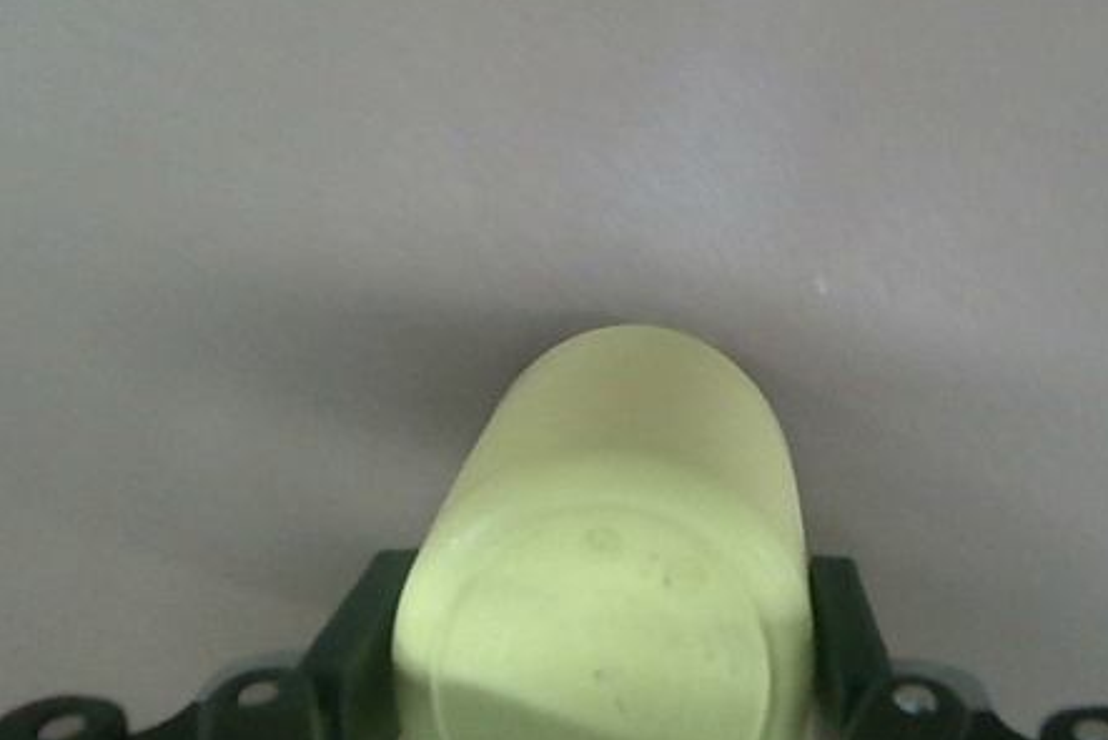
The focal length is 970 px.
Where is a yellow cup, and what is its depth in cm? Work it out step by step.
Pixel: (605, 625)
Edges: (404, 588), (805, 588)
Apparent span = 805 - 404 = 401 px
Actual span: about 5.3 cm
Depth = focal length * actual span / apparent span = 970 * 5.3 / 401 = 12.8 cm
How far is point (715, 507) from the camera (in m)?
0.13
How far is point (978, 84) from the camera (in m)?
0.22
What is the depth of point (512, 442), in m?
0.15
